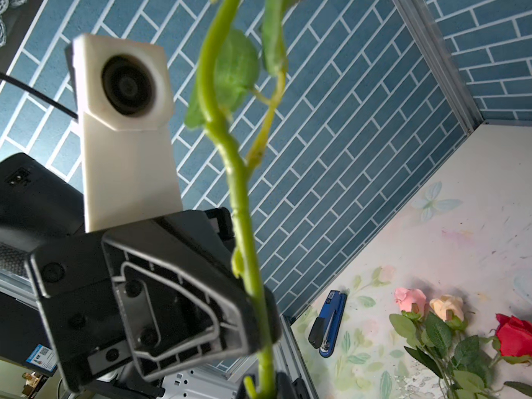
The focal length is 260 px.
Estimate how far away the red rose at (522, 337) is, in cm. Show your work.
Actual size: about 4.8 cm
Edge pixels: (521, 356), (524, 320)
Size in pixels = sqrt((524 - 521)^2 + (356 - 320)^2) = 36 px
Distance = focal length * actual size / size in pixels = 260 * 4.8 / 36 = 34.7 cm
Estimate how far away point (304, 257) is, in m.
0.77
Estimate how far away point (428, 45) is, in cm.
59.0
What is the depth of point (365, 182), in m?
0.71
